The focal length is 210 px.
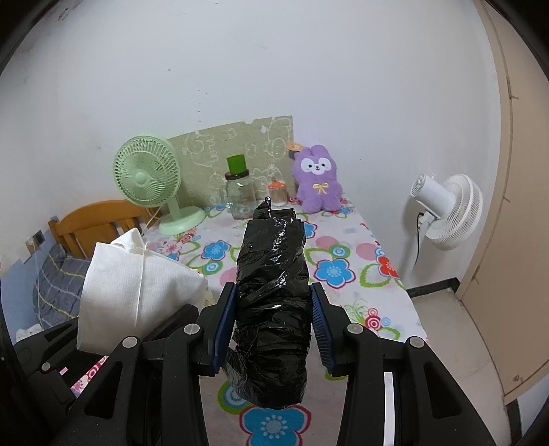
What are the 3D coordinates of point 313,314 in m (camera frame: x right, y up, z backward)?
(0.020, -0.039, -0.097)

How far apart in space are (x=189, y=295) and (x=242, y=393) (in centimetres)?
7.5

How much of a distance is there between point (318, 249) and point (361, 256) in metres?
0.097

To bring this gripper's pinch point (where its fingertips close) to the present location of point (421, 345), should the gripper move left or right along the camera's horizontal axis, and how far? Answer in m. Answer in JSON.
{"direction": "right", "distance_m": 0.056}

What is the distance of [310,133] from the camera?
24.47 inches

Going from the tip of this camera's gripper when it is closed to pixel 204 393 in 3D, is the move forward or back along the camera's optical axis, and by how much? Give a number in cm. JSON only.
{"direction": "forward", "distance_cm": 8.6}

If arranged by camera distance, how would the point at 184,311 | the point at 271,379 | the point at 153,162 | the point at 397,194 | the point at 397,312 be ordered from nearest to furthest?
the point at 271,379
the point at 184,311
the point at 397,312
the point at 153,162
the point at 397,194

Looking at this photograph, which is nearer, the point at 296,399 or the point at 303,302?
the point at 296,399

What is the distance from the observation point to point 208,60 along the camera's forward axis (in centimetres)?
48.2

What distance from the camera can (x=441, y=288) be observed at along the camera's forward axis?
1.020 meters

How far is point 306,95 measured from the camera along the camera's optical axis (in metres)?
0.553

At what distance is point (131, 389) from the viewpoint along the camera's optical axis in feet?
0.133

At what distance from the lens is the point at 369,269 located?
0.379m

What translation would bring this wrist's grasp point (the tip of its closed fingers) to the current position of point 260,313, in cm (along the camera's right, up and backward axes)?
(-0.7, 0.1, 3.7)

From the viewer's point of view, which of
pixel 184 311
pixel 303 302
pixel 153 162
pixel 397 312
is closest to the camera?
pixel 303 302

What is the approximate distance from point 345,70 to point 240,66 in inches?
13.13

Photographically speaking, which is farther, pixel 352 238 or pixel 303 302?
pixel 352 238

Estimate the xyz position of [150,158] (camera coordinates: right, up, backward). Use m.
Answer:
(-0.313, 0.196, -0.448)

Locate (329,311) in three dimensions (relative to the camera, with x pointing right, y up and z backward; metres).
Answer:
(0.026, -0.034, -0.089)

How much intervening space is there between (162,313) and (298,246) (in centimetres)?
8.8

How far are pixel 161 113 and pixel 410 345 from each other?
820 millimetres

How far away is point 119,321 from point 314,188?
0.561 metres

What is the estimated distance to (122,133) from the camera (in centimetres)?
59.5

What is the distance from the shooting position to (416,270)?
0.930 meters

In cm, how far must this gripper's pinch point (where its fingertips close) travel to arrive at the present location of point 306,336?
4.5

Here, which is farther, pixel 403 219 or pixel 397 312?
pixel 403 219

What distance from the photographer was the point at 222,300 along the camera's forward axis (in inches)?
3.80
